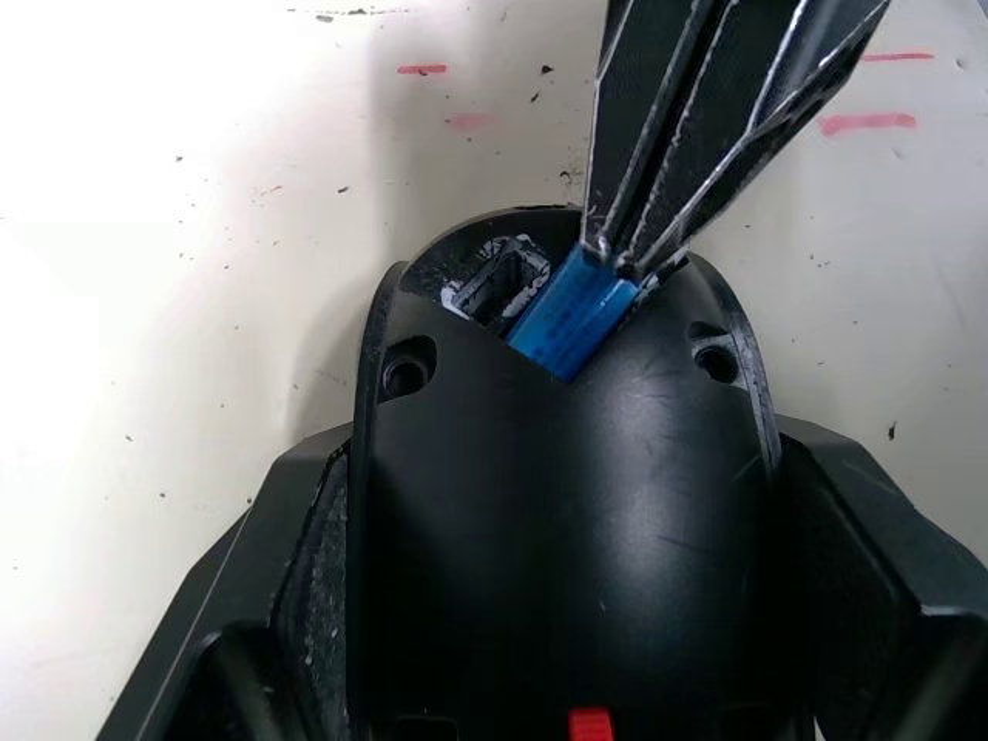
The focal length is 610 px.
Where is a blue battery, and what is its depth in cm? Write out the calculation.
Location: (575, 309)
Edge pixels: (537, 361), (610, 265)
Span in the image = √((610 − 537)² + (361 − 265)²) = 121 px
Physical span ≈ 1.5 cm
Depth = focal length × physical span ÷ span in the image = 610 × 1.5 ÷ 121 = 7.6 cm
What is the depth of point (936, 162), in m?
0.127
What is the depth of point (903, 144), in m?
0.129
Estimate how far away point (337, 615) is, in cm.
6.9
